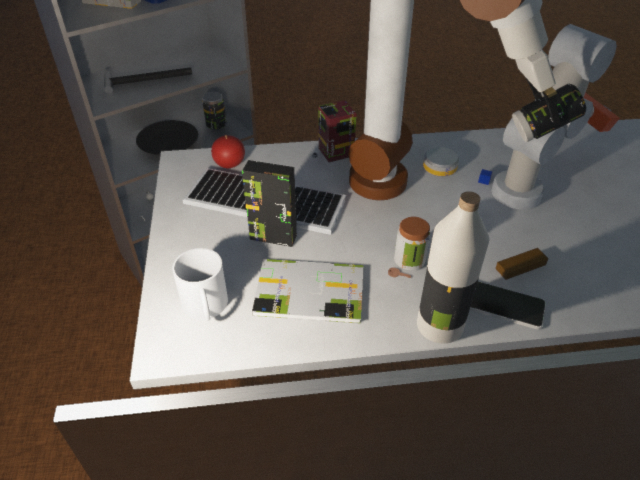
Q1. Can you tell how far the box near [270, 202] is from the camera, in cm? Reply in plain English.
A1. It's 115.7 centimetres away.

Q2. Estimate the distance that separates the block near [521, 263] and the jar near [412, 243]. Give it in cm. Reply in plain English.
A2. Roughly 23.8 centimetres.

Q3. What's the 3D distance the spot at pixel [209, 141] to the box near [270, 202], in cm? Reply in plain English.
A3. ~112.2 centimetres

Q4. Next, the distance between the spot at pixel [631, 98] and the spot at pixel [510, 200]. Give it in cm. Reply in plain English.
A4. It comes to 276.6 centimetres.

Q5. What's the z-distance of the block near [521, 263] from the camera, in cm? Reply in plain English.
A5. Maybe 116.9 centimetres.

